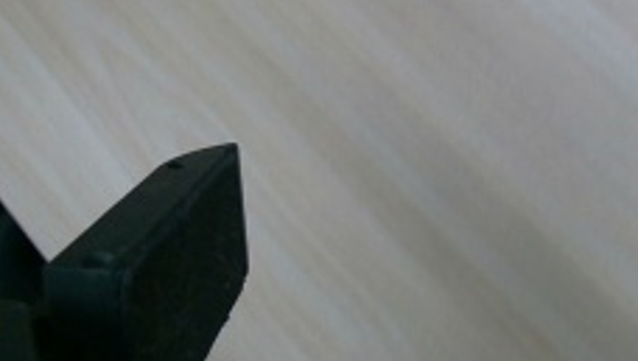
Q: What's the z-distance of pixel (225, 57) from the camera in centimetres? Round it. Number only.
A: 24
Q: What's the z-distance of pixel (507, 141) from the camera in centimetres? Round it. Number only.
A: 21
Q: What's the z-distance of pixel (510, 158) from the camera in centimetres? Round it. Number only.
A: 21
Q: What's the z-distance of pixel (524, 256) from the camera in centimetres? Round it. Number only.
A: 20
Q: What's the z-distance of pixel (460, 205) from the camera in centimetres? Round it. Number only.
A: 21
